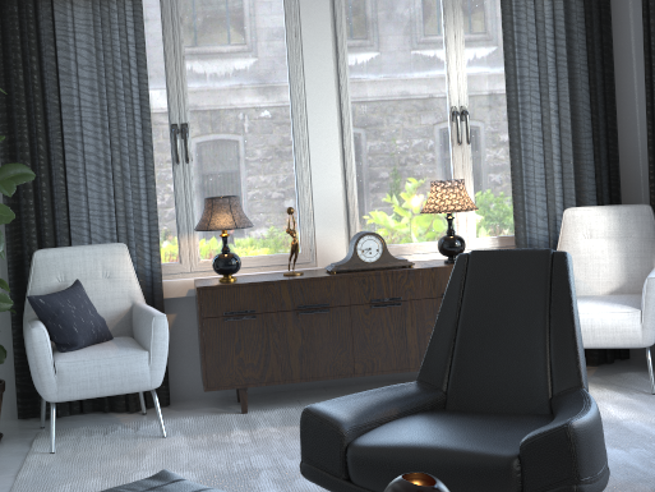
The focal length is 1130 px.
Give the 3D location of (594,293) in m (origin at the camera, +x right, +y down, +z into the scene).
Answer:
(1.32, 0.23, 5.60)

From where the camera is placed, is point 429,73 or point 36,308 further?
point 429,73

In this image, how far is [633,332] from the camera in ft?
16.6

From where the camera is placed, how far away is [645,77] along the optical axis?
5593 millimetres

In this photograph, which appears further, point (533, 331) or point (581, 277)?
point (581, 277)

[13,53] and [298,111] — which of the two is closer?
[13,53]

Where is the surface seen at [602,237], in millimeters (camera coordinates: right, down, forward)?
(1354, -45, 5580)

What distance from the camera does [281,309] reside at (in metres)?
5.20

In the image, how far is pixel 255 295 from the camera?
17.0ft

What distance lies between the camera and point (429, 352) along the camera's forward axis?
11.8 feet

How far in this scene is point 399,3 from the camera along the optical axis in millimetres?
5706

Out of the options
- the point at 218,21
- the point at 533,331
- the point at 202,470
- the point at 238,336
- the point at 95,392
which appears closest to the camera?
the point at 533,331

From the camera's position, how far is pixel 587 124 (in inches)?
226

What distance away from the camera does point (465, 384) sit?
3.53 m

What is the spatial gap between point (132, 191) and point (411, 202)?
142cm

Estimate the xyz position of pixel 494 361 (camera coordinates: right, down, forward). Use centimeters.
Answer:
(52, 35, 350)

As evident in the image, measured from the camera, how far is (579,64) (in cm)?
568

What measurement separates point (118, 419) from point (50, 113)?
58.2 inches

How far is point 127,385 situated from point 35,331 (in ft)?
1.47

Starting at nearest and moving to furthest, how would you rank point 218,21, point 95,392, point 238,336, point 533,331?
1. point 533,331
2. point 95,392
3. point 238,336
4. point 218,21

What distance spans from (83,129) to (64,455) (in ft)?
5.13

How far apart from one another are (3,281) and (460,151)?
233cm

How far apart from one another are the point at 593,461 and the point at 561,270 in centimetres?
75
